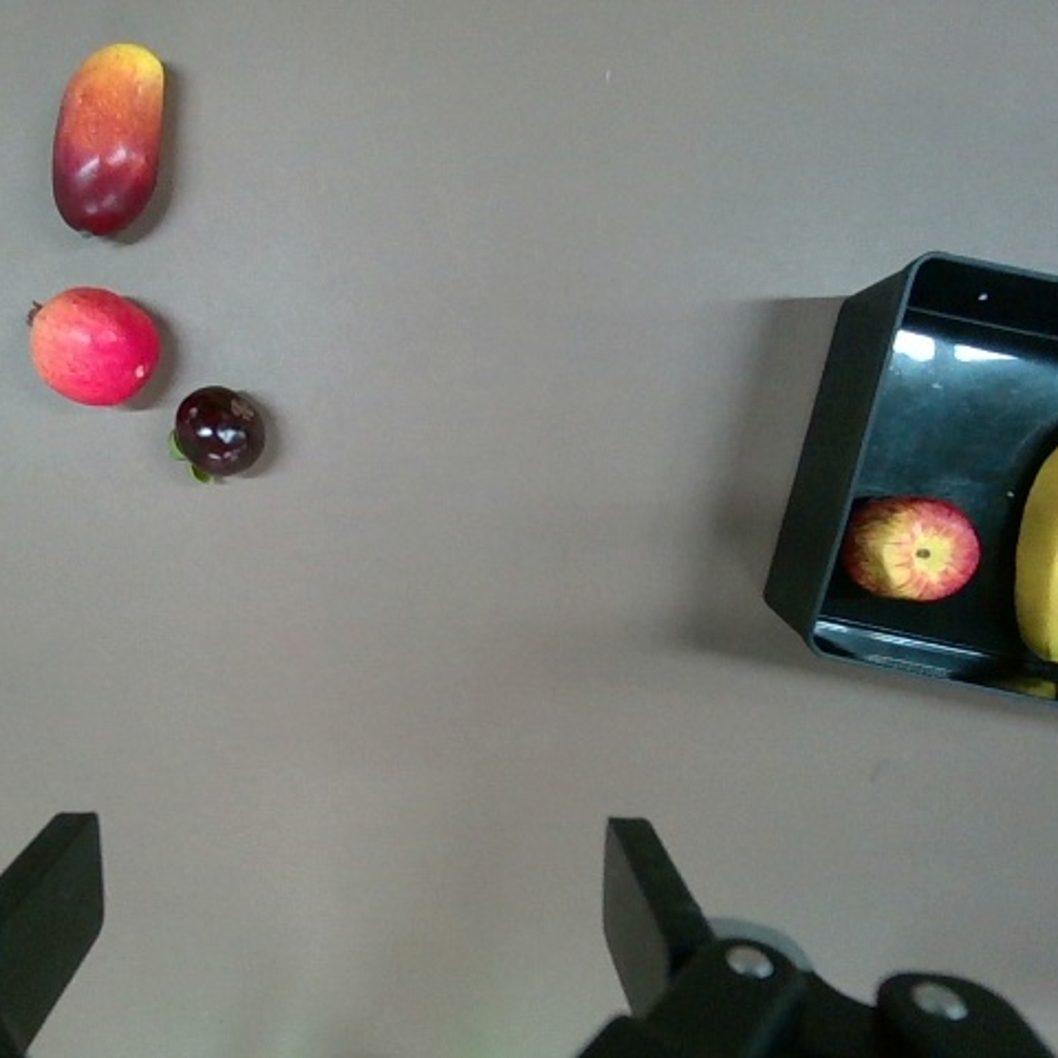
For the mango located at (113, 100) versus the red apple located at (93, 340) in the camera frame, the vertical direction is up.
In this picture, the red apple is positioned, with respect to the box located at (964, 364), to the left.
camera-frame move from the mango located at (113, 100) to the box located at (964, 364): 22.3 inches to the right, 6.1 inches down and 2.0 inches forward
